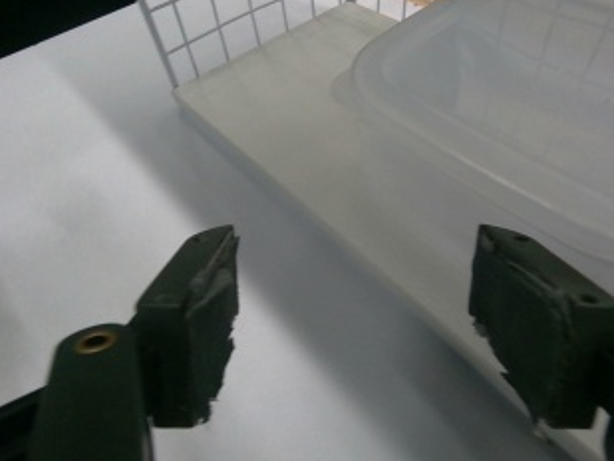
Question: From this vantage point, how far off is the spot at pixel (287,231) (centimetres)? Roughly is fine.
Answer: 21

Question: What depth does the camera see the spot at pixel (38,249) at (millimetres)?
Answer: 227

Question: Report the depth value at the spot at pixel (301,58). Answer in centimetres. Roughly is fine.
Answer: 28

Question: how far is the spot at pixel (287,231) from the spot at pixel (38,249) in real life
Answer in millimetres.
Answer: 130

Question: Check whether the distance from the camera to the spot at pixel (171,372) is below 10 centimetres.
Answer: Yes.

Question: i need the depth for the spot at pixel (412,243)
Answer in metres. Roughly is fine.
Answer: 0.18

